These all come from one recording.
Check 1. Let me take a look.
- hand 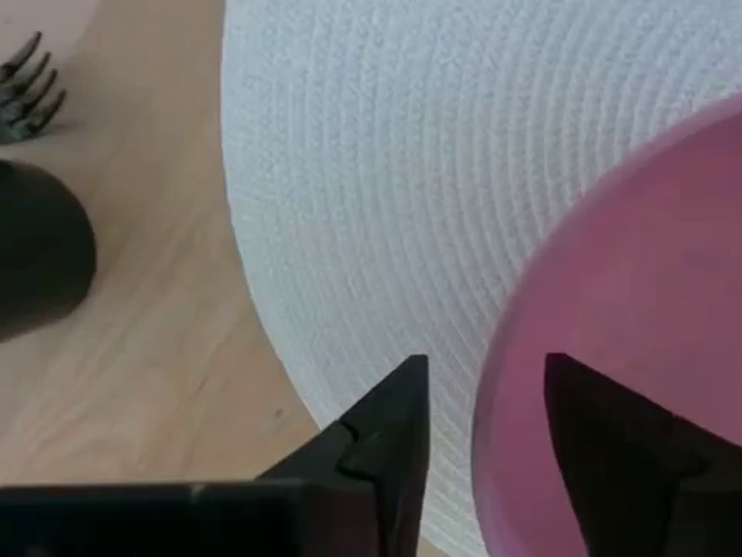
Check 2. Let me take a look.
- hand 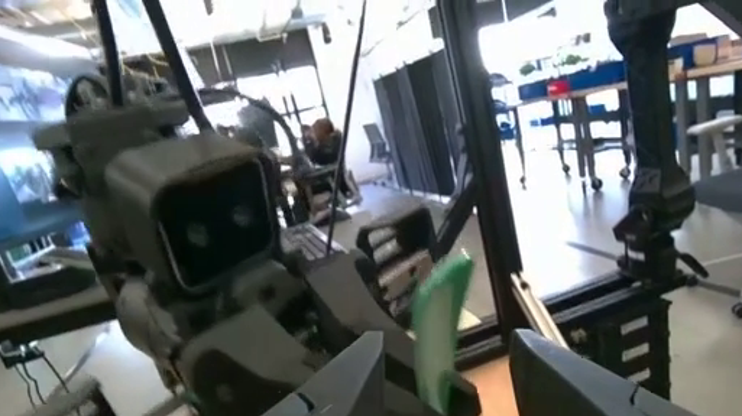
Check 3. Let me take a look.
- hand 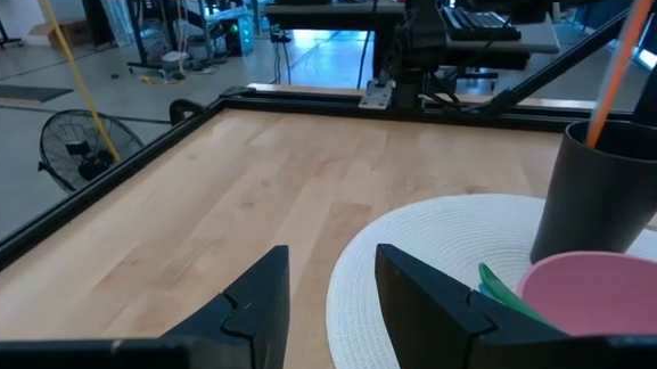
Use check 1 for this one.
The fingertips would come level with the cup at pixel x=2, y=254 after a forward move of 3.5 centimetres.
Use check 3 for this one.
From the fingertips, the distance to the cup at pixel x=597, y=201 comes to 26.7 centimetres.
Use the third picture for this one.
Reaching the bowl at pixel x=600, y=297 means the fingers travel 20.3 centimetres right, 10.1 centimetres down and 12.0 centimetres forward.
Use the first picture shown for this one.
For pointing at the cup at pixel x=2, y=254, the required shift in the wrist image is up.
